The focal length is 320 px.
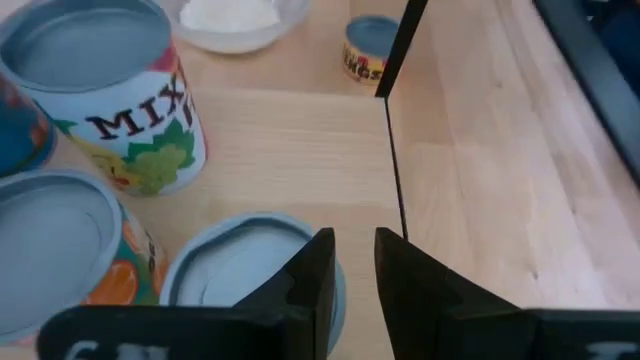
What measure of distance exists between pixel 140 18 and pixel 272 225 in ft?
0.369

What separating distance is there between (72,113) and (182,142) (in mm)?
50

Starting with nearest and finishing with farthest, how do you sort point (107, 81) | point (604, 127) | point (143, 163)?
point (107, 81) → point (143, 163) → point (604, 127)

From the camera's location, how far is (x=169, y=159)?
17.0cm

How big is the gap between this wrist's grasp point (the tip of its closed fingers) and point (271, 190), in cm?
9.9

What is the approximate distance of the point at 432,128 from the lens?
0.296 m

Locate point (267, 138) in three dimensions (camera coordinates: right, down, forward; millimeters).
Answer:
(-37, -30, 217)

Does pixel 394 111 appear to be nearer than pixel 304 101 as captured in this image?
No

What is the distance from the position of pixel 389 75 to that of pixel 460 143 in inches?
4.26

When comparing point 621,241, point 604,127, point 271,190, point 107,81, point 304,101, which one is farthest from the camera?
point 604,127

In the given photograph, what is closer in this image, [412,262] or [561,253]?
[412,262]

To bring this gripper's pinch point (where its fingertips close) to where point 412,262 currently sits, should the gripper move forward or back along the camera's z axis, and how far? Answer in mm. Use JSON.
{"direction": "back", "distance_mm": 31}

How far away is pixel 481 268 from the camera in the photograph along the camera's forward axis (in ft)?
0.769

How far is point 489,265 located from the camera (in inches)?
9.31

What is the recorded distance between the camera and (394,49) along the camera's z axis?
8.17 inches

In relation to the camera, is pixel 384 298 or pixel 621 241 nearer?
pixel 384 298

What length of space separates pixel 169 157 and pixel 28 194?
58 mm

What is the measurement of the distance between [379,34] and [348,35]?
0.106 ft

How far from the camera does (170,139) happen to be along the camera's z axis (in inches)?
6.32

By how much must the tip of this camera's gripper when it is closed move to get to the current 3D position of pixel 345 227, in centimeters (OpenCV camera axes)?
(0.3, 0.7, 8.2)

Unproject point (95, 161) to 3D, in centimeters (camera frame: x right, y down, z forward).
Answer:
(-11.3, -1.1, 16.0)

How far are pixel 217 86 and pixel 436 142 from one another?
0.204 metres

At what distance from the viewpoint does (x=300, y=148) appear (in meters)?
0.215

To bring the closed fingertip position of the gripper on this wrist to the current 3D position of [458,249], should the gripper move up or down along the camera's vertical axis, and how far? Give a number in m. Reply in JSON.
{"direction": "down", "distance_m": 0.030}

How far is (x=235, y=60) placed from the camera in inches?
12.30

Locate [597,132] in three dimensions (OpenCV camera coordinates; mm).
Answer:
(272, -50, 317)

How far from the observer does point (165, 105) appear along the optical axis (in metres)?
0.145
